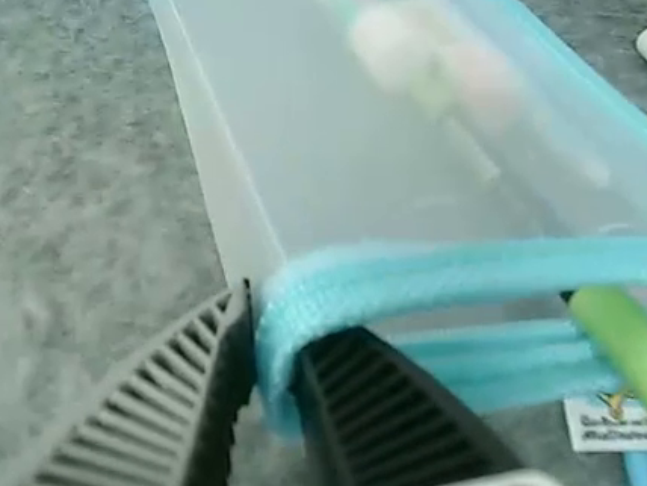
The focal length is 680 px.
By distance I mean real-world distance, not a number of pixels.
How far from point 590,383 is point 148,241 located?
0.14m

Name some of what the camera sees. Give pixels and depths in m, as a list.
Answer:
- translucent teal-edged pouch (428,141): 0.201 m

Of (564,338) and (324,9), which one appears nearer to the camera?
(564,338)

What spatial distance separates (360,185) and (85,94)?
12.4cm

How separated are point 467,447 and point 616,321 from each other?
0.06 meters

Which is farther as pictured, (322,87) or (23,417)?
(322,87)

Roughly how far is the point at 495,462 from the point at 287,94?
154mm

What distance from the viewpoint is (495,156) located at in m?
0.20

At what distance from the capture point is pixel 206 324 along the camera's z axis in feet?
0.37

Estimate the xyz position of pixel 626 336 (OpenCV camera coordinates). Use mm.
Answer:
(57, 18, 129)

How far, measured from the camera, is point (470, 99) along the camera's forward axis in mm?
215

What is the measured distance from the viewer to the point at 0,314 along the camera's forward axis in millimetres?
204

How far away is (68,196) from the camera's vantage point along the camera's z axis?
227 mm

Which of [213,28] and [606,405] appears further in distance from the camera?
[213,28]

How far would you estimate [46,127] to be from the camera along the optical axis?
243 mm

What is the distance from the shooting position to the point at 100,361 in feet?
0.64

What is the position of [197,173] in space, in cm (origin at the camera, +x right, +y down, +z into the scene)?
(-4.3, -2.4, 23.2)

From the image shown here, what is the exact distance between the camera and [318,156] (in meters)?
0.20
